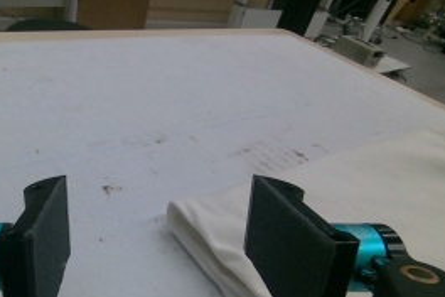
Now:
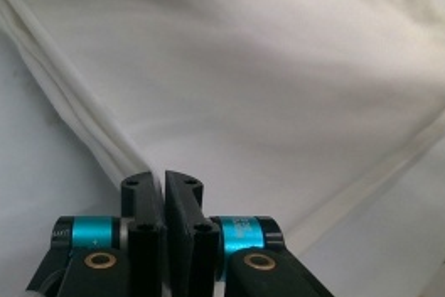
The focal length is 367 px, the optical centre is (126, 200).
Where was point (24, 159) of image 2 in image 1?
out of view
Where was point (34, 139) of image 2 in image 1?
out of view
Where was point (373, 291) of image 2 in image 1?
out of view
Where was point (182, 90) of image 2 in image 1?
hidden
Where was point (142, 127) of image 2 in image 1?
out of view
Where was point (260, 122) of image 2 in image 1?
out of view
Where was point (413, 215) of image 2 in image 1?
out of view
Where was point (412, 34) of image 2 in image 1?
out of view
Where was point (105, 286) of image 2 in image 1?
on the gripper
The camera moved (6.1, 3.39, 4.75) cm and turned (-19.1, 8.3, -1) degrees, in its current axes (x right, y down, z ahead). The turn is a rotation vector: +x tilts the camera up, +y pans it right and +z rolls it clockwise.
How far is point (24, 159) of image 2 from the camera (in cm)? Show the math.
In image 1: out of view, so can't triangulate
Estimated depth ~ 13.4 cm
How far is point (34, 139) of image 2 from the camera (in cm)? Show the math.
In image 1: out of view, so can't triangulate
Estimated depth ~ 14.0 cm
